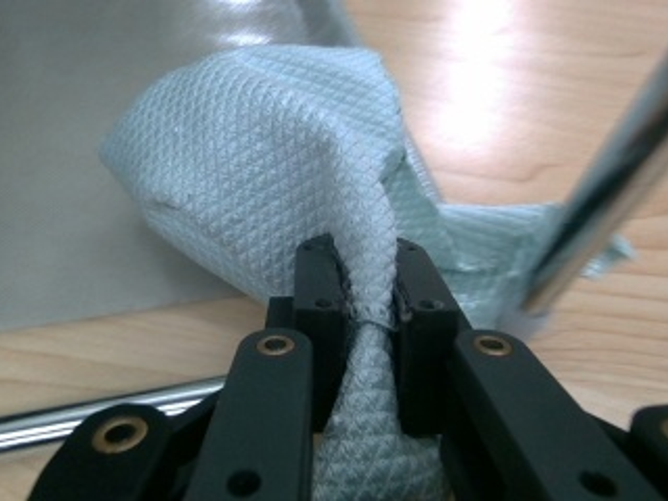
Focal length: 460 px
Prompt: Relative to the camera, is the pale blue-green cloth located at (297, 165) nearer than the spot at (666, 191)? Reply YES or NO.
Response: YES

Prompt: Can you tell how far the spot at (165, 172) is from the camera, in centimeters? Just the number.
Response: 9.5

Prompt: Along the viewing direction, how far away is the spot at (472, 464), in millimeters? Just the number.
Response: 65

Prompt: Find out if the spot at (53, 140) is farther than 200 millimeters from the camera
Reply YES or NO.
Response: NO

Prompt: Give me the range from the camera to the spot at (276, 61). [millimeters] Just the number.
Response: 106

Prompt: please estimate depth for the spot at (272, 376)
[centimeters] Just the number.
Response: 6.3

